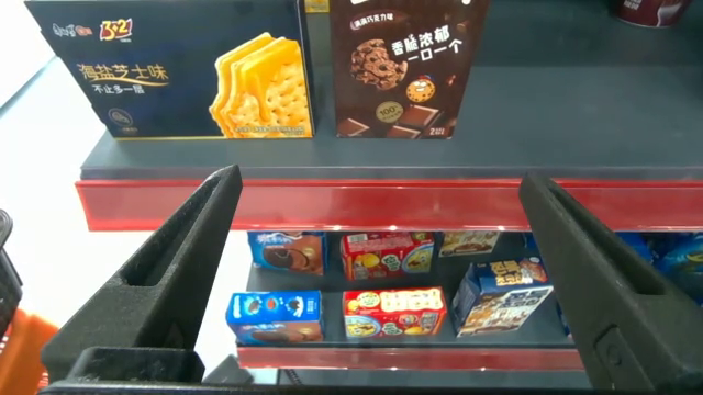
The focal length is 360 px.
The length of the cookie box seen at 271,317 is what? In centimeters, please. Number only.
14.0

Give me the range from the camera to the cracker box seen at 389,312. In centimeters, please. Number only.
53.5

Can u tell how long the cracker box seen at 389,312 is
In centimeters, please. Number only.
15.2

